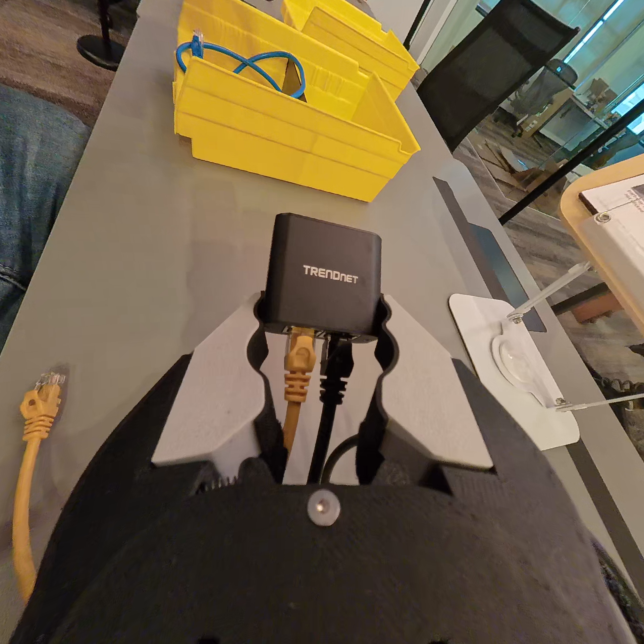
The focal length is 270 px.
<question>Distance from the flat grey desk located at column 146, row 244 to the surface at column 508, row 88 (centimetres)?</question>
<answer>130.7</answer>
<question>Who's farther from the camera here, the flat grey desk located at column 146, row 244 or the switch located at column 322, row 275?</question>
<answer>flat grey desk</answer>
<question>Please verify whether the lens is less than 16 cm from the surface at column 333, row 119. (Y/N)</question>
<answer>N</answer>
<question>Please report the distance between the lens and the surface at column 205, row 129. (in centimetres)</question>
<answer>29.6</answer>
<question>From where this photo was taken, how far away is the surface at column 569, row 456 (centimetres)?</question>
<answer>35.6</answer>
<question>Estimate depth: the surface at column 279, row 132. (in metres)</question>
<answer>0.312</answer>
